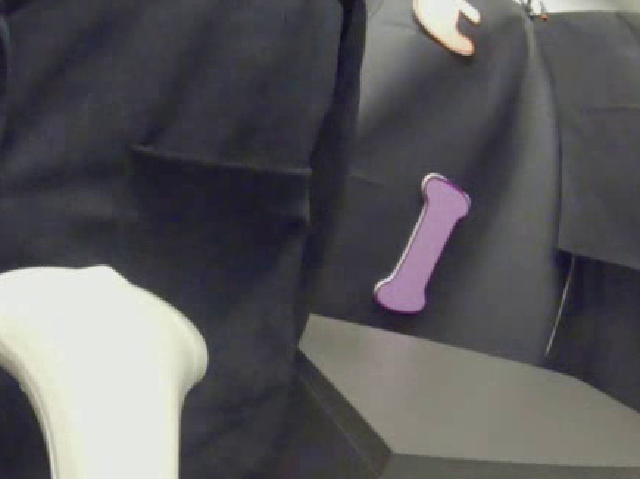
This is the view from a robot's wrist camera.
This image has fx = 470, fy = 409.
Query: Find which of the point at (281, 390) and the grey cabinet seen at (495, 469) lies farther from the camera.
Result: The point at (281, 390).
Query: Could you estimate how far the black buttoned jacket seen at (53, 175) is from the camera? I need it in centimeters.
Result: 20 centimeters.
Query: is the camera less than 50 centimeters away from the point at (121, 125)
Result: Yes.
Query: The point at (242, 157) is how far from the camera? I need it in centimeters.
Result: 25 centimeters.
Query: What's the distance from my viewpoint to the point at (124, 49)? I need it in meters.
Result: 0.23 meters.
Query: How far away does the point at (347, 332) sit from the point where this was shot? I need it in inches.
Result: 17 inches.
